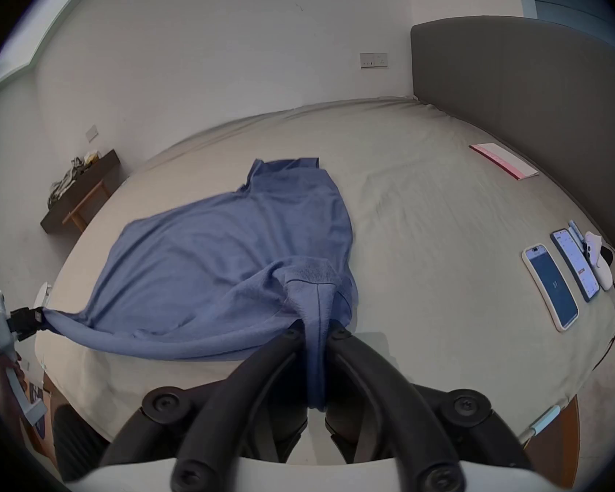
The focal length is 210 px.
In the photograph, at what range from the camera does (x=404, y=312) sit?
0.232 meters

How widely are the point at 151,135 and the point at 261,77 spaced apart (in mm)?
902

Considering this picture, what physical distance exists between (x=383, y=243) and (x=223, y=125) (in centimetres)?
129.1

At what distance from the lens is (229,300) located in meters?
0.257

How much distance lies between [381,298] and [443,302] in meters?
0.085

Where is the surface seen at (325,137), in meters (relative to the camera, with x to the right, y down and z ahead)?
(0.059, -0.369, 0.636)

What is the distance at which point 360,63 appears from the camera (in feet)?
2.900

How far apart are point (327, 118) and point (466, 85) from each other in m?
0.658

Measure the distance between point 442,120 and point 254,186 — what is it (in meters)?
0.824

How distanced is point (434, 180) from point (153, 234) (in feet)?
2.281

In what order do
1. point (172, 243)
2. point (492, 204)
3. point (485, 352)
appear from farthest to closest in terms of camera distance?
point (172, 243)
point (492, 204)
point (485, 352)

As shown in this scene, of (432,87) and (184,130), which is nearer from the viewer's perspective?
(432,87)

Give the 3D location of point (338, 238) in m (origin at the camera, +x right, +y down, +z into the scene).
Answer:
(0.048, -0.012, 0.320)

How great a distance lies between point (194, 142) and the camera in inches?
40.25

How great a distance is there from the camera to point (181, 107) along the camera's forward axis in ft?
3.280

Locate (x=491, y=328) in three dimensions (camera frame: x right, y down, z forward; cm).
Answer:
(23.2, 11.1, 18.1)

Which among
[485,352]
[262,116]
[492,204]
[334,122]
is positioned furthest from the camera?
[262,116]

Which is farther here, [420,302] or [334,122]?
[334,122]

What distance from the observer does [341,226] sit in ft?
1.094

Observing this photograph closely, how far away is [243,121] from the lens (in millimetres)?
1054

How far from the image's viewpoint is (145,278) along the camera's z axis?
0.346m

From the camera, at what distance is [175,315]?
27.6cm

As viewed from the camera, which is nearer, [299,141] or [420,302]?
[420,302]
